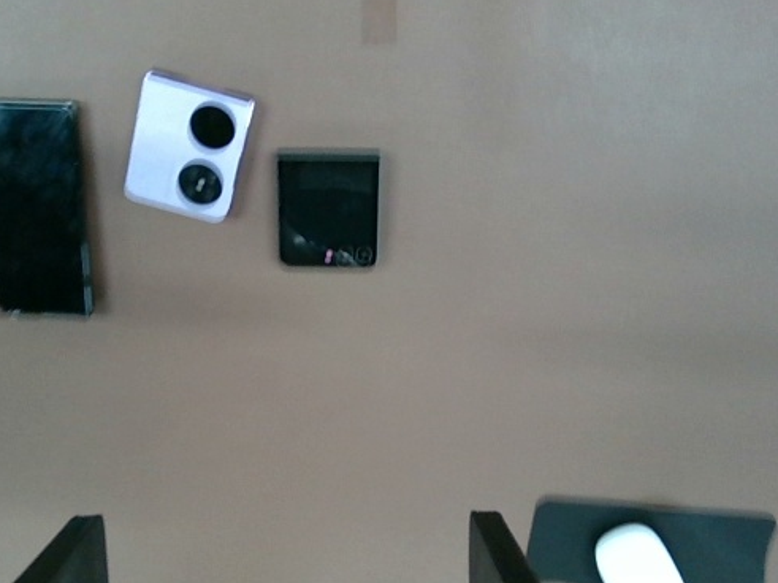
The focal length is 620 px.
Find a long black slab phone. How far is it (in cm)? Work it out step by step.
Location: (37, 205)
Edge pixels: (25, 99), (50, 312)
Size in the image = √((50 − 25)² + (312 − 99)²) = 214 px
Real size ≈ 15.3 cm
Distance from the camera = focal length × real size / size in the image = 620 × 15.3 / 214 = 44.3 cm
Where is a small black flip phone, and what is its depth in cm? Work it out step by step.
Location: (328, 208)
Edge pixels: (328, 151), (328, 265)
Size in the image = 265 − 151 = 114 px
Real size ≈ 8.1 cm
Distance from the camera = focal length × real size / size in the image = 620 × 8.1 / 114 = 44.1 cm
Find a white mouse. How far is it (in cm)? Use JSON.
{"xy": [640, 577], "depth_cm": 50.8}
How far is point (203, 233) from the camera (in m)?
0.453
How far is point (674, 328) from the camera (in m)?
0.464
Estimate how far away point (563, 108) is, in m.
0.419
